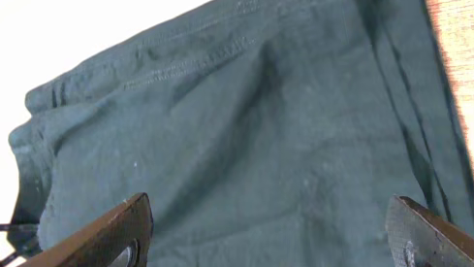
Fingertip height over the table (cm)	14.2
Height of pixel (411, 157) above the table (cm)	0.0
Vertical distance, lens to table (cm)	22.7
